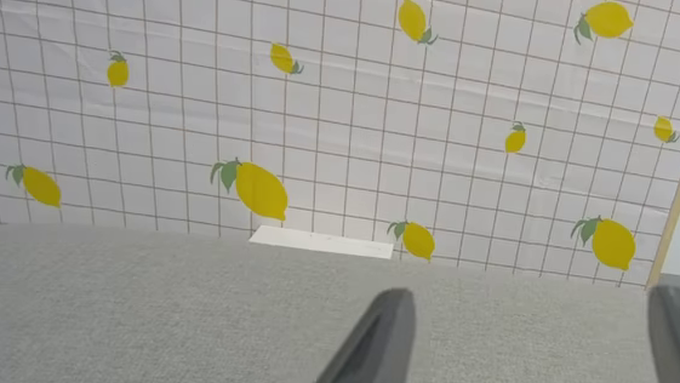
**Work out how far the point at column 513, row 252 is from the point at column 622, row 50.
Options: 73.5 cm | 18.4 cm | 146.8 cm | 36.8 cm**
36.8 cm

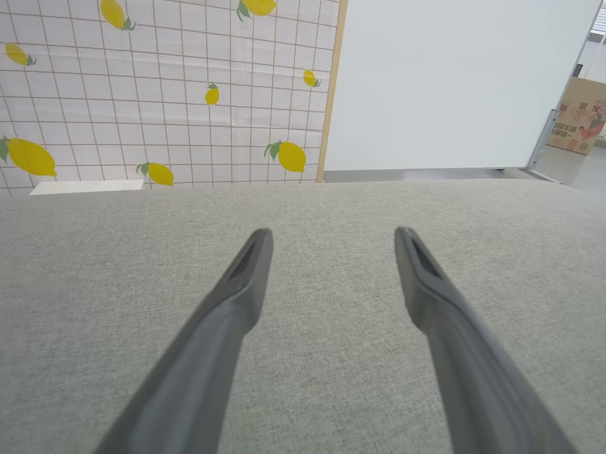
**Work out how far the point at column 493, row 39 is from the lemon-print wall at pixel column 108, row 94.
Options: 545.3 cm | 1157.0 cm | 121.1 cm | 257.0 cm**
121.1 cm

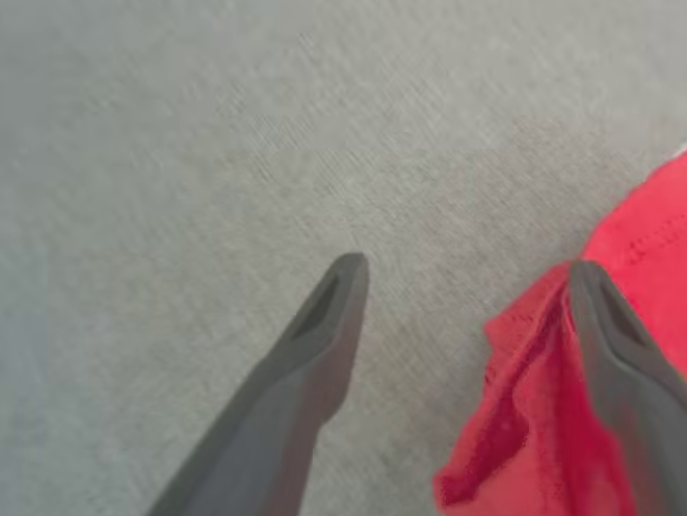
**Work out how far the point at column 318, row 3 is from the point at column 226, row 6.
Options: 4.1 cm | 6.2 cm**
4.1 cm

